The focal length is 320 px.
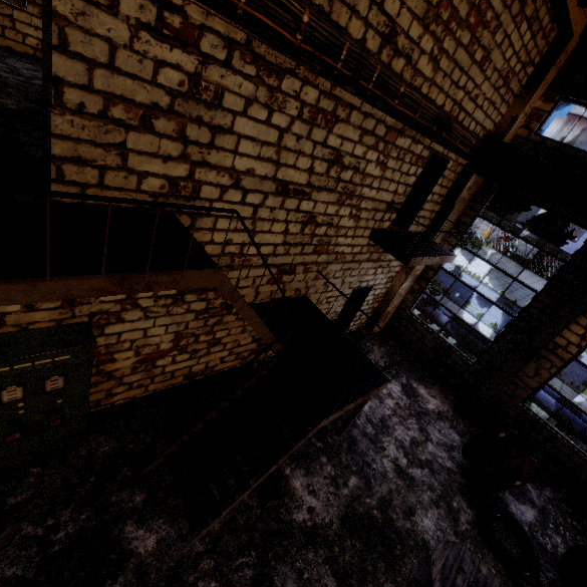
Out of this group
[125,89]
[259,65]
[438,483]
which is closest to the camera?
[125,89]

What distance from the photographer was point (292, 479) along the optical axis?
6.71 m

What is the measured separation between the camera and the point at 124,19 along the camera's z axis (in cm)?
315

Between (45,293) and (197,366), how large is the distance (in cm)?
493

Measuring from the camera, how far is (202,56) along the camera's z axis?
3728mm

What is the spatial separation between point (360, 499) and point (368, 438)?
1.64 meters

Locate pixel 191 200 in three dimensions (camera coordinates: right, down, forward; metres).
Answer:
(-1.52, -1.38, 4.78)

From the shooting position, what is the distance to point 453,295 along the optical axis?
70.6 ft

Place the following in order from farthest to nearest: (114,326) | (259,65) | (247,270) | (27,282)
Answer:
1. (247,270)
2. (114,326)
3. (259,65)
4. (27,282)

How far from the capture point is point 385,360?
37.5 feet

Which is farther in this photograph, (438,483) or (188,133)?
(438,483)

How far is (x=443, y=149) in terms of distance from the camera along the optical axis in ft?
26.7

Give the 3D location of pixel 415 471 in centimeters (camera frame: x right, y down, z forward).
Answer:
(309, 448, 807)

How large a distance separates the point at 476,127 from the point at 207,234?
786 cm

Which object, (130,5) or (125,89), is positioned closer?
(130,5)

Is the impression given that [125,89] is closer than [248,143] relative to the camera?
Yes

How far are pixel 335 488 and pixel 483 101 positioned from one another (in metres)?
9.81

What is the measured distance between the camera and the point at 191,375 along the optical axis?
300 inches

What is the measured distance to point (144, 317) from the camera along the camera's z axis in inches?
223

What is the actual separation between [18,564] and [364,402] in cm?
615

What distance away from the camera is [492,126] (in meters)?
8.97

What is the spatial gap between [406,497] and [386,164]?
7600 millimetres

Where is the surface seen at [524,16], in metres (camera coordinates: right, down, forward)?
(4.99, -5.99, 6.79)
